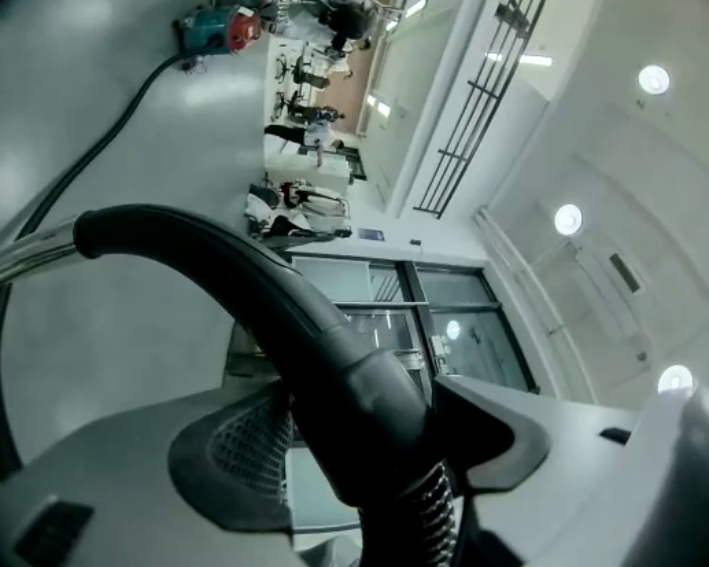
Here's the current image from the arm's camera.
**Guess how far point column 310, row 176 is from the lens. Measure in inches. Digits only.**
153.7

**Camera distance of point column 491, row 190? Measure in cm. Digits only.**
406.9

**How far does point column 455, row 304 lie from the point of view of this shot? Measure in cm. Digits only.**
342.2

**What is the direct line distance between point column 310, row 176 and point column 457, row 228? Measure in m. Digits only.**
3.491

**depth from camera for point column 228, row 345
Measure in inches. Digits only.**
91.6

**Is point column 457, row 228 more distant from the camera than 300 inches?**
No.

